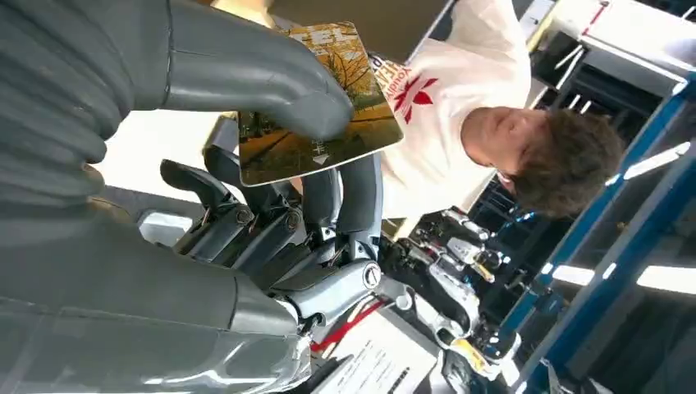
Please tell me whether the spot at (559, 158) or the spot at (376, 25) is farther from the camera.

The spot at (559, 158)

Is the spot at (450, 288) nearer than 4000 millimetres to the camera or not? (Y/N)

Y

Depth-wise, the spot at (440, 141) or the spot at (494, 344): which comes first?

The spot at (440, 141)

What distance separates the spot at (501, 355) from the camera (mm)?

Approximately 2051 millimetres

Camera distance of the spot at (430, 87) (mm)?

Approximately 857 millimetres

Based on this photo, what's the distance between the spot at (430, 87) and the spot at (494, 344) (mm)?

Approximately 1783 millimetres

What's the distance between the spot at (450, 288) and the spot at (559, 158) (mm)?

Approximately 1505 millimetres

